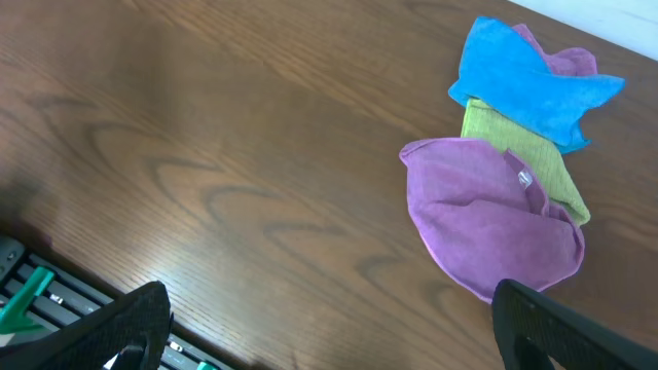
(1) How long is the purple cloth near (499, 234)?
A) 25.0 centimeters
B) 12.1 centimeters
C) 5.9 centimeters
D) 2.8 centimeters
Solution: A
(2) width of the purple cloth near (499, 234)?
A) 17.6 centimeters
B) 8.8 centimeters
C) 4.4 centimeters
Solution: A
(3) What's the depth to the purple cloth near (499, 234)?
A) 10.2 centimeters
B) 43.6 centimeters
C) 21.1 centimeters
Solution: B
